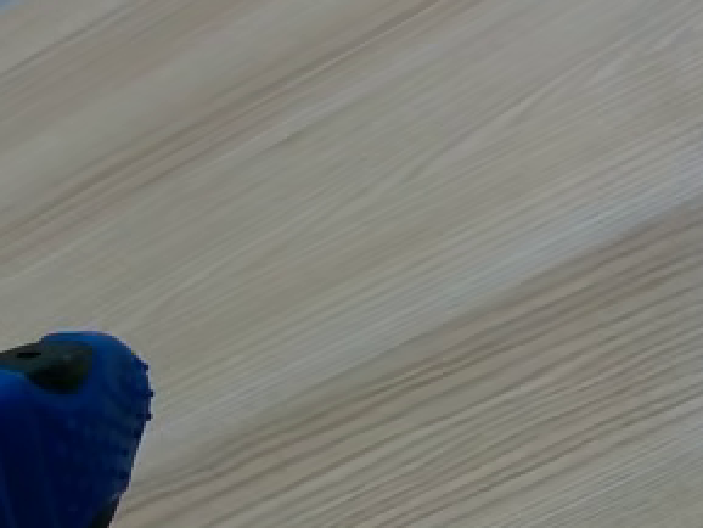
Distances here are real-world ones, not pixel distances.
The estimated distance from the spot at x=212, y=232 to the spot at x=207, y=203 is 2.0 centimeters.
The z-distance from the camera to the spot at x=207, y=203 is 46.1 centimeters.
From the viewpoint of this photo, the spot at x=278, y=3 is 52.3 centimeters away.
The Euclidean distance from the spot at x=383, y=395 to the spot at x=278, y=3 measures 25.4 centimeters.
